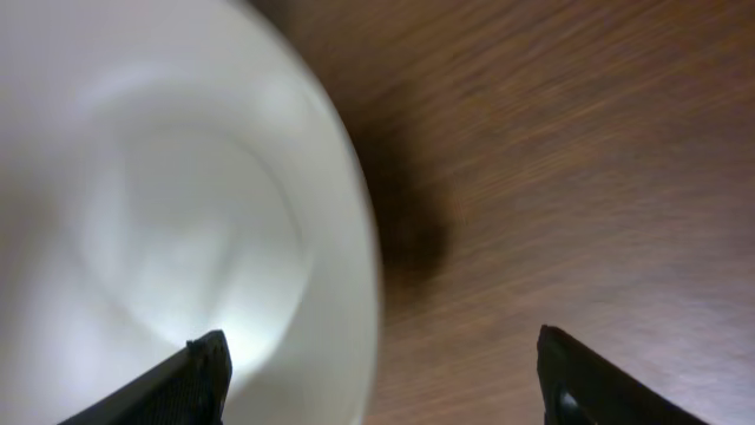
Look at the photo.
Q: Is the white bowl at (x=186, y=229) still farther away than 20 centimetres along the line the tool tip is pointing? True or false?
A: False.
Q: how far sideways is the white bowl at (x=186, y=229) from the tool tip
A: 8 centimetres to the left.
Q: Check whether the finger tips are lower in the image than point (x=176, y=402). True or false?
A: False.
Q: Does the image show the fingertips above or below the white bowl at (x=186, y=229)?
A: Below.
